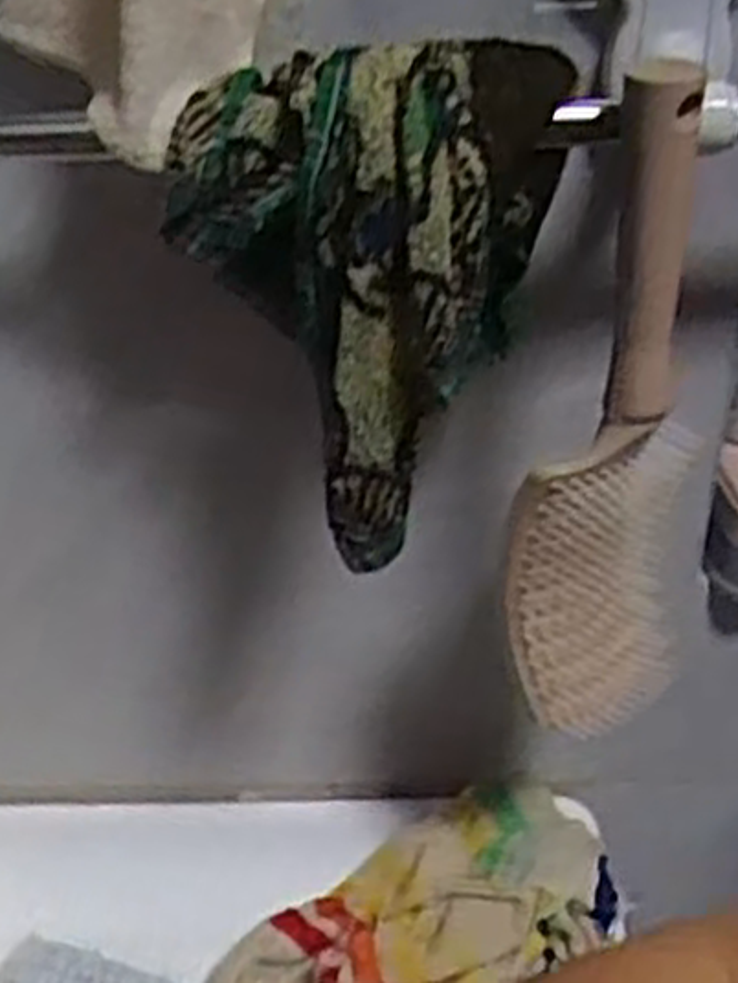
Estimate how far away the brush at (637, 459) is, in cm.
49.6
